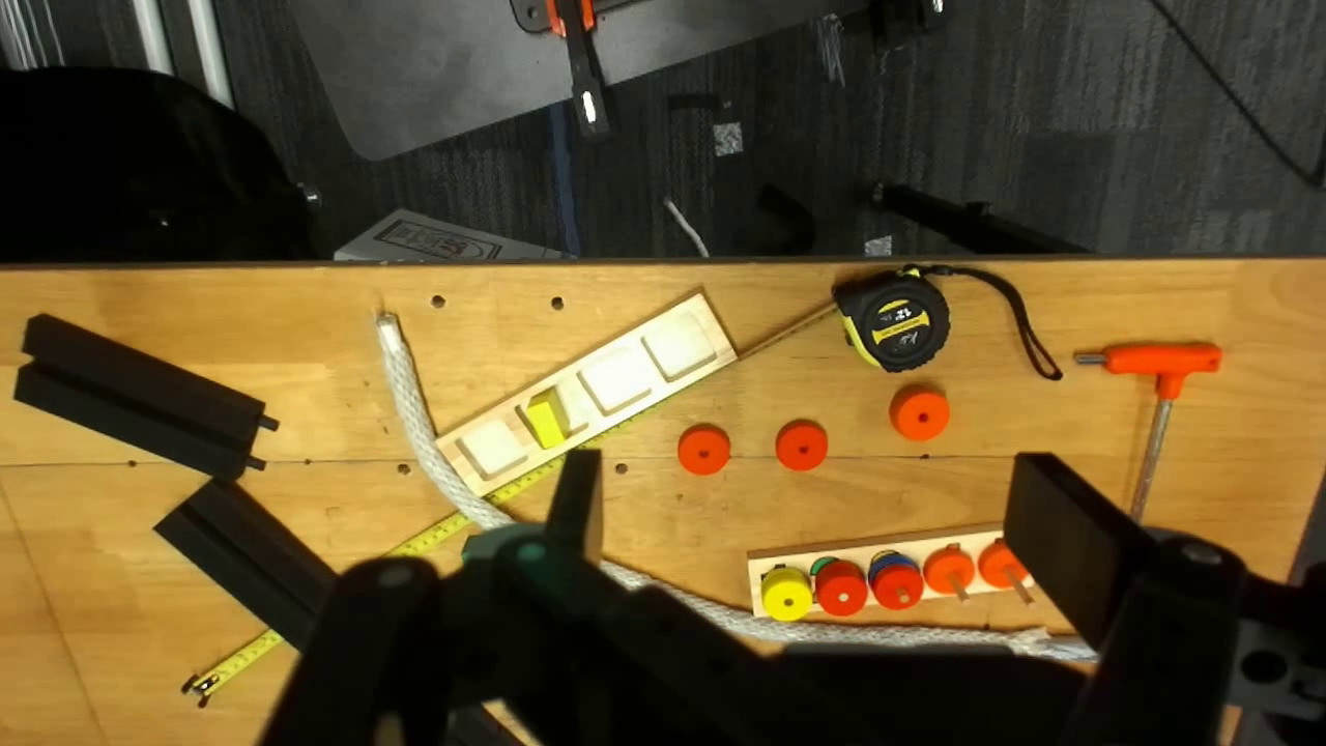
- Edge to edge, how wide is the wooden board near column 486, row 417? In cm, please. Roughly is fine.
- Approximately 5 centimetres
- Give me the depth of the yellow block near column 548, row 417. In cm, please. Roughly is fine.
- Approximately 53 centimetres
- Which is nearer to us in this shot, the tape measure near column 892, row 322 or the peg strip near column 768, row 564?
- The tape measure
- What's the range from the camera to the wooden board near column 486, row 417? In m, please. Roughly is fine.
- Approximately 0.53 metres
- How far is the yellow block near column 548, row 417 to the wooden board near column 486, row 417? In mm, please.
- Approximately 44 millimetres
